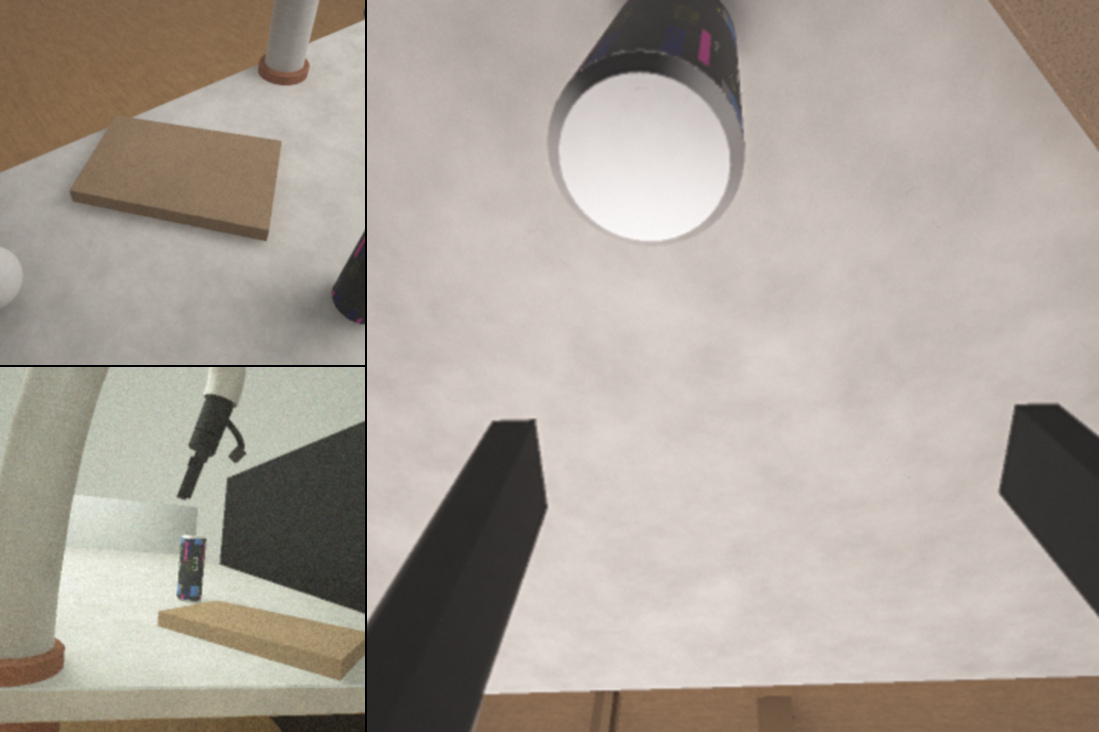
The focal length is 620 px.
Prompt: Would you say the surface at (1058, 728) is behind the can at (653, 118), depth-wise, from the camera's view? Yes or no?
Response: Yes.

Prompt: How far from the camera would you say the surface at (853, 524) is? Tell me briefly.
Response: 479 millimetres.

Prompt: What's the distance from my viewpoint to the surface at (574, 728)? Tell me briefly.
Response: 2257 millimetres or so.

Prompt: So how far away from us is the surface at (582, 16) in this picture? Tell me briefly.
Response: Estimated at 257 millimetres.

